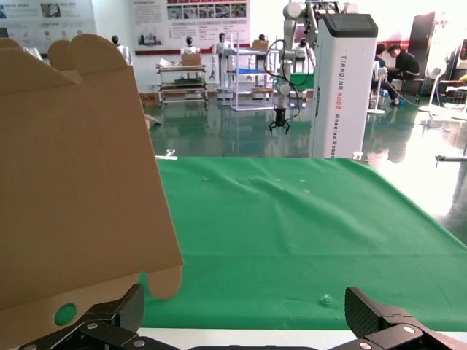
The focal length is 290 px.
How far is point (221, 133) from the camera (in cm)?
406.6
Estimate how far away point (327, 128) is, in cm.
186.5
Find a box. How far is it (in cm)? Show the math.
Position in the image: (188, 58)
Opposite edges: (182, 59), (201, 59)
Apparent span = 201 - 182 = 19 px
Real span ≈ 37.7 cm
Distance = focal length * real span / apparent span = 290 * 37.7 / 19 = 575.4 cm
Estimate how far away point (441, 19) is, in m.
5.143
